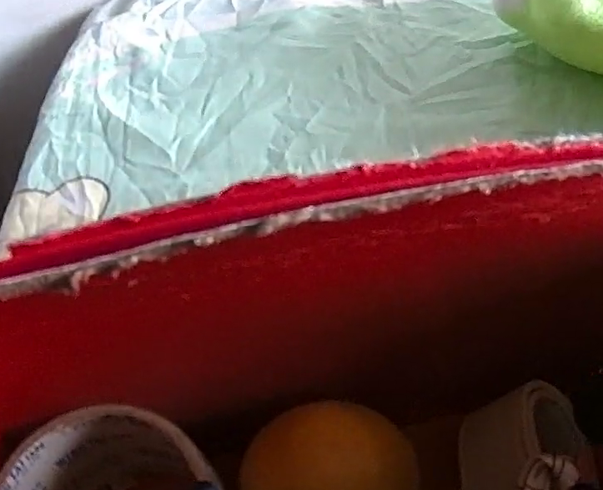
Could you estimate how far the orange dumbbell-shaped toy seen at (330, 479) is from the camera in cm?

16 centimetres

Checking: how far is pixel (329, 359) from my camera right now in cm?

17 centimetres

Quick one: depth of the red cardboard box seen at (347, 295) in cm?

15 centimetres

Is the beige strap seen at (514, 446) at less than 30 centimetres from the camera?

yes

